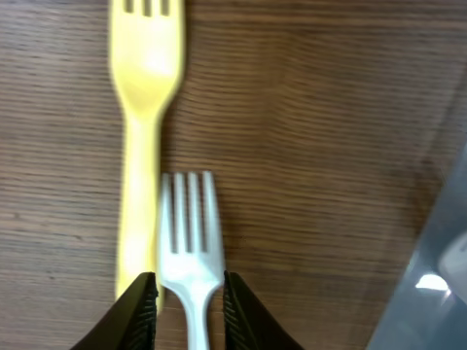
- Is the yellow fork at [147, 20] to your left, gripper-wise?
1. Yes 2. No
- 1.
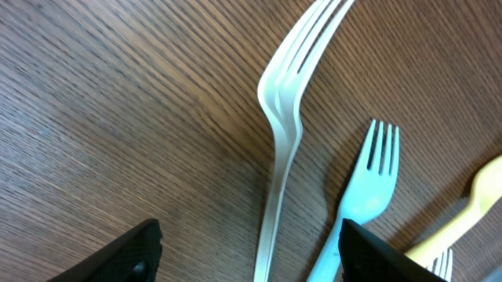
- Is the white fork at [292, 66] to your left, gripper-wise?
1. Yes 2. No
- 2.
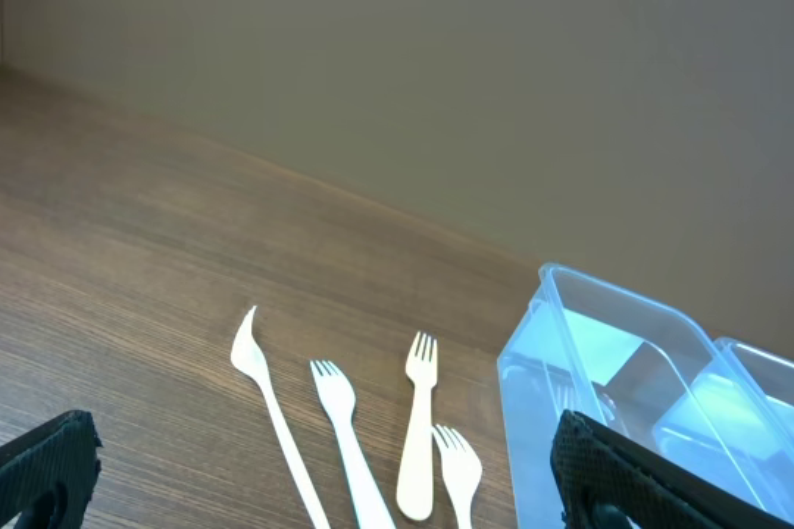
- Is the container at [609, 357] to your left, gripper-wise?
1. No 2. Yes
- 1.
